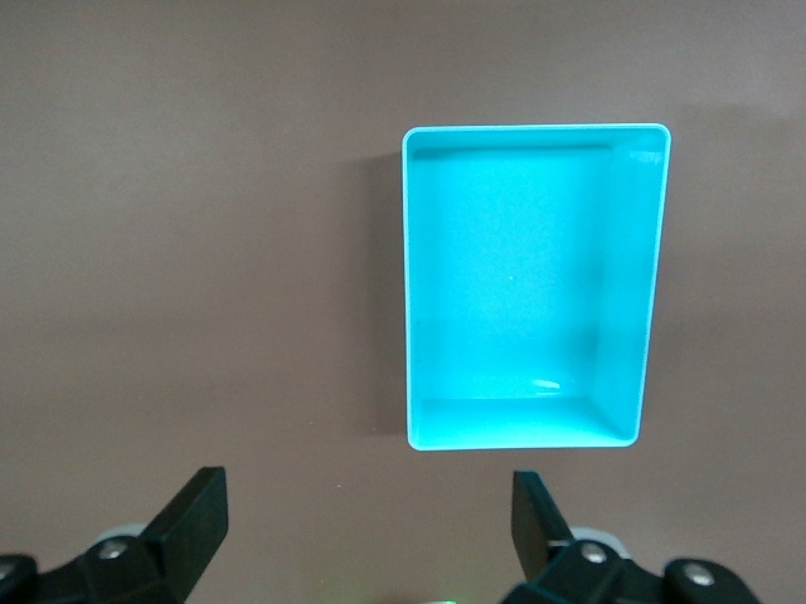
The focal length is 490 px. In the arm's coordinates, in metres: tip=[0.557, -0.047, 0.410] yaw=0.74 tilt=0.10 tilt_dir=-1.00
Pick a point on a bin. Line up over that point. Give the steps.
Bin: at (626, 291)
Spot straight below the gripper: (398, 278)
Error right in the picture ≈ 0.234 m
Error up in the picture ≈ -0.004 m
Picture right, in the arm's axes = (cos(yaw), sin(yaw)) = (cos(0.74), sin(0.74)) = (0.738, 0.674)
Picture up, in the arm's axes = (-sin(yaw), cos(yaw)) = (-0.674, 0.738)
Move = error right × picture right + error up × picture up = 0.234 × (0.738, 0.674) + (-0.004) × (-0.674, 0.738) = (0.175, 0.155) m
Goal = tip + move = (0.557, -0.047) + (0.175, 0.155) = (0.732, 0.108) m
Length of the move = √(0.175² + 0.155²) = 0.234 m
Lined up before moving (within 0.02 m)? 0.234 ≥ 0.02, so no
